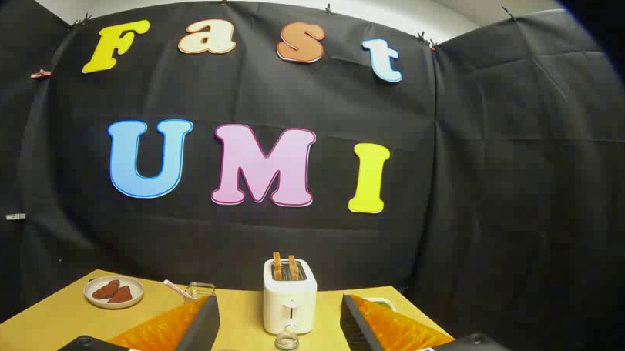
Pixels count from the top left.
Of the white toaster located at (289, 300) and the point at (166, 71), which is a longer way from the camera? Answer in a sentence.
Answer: My answer is the point at (166, 71).
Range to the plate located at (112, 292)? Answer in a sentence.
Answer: The camera is 49.7 centimetres from the plate located at (112, 292).
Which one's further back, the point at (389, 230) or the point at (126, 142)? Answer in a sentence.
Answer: The point at (389, 230) is farther.
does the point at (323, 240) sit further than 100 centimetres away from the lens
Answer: no
